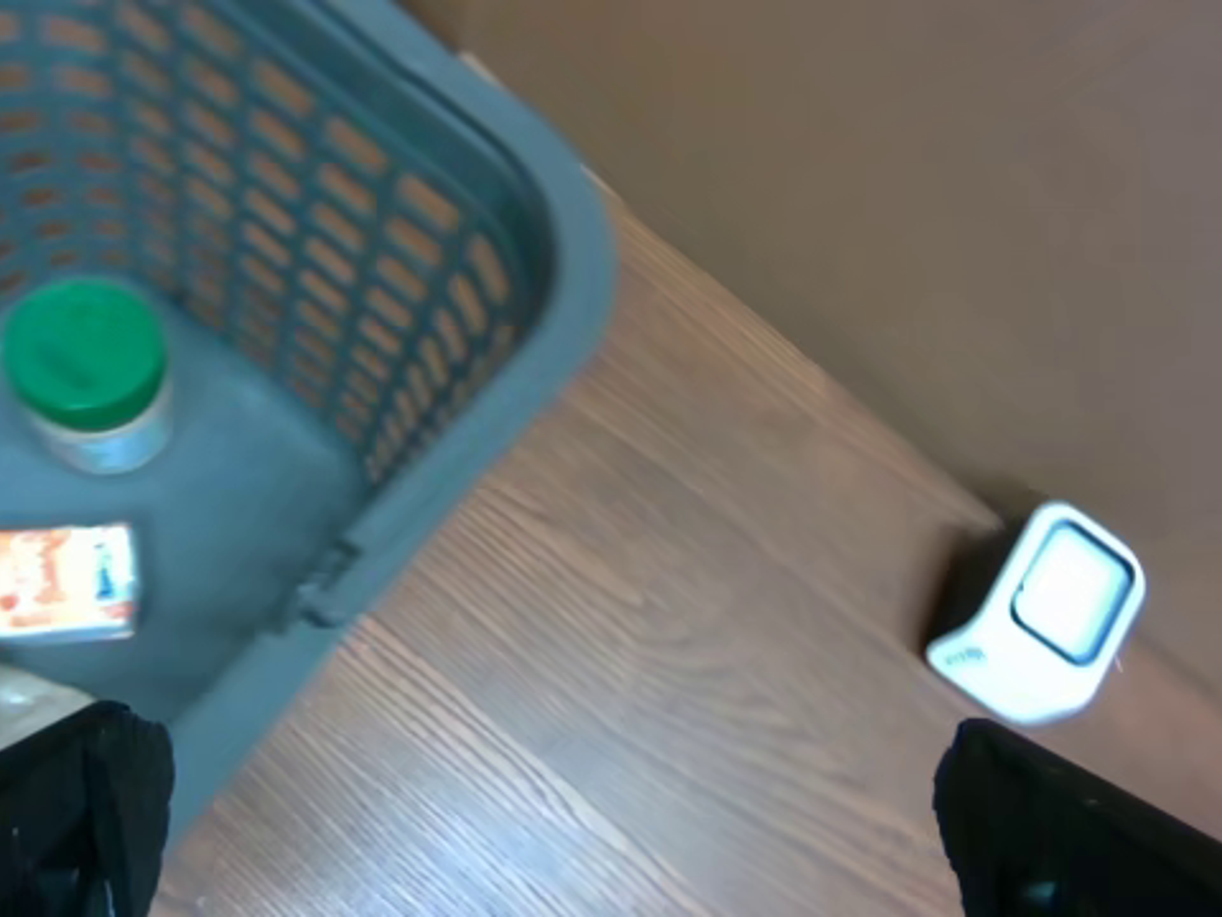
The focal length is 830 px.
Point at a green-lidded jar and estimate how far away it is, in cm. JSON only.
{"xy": [85, 342], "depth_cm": 37.0}
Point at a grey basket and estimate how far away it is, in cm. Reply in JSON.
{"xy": [253, 156], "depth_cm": 33.9}
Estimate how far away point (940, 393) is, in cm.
62.9
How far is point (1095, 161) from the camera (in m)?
0.46
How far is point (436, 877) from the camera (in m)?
0.44
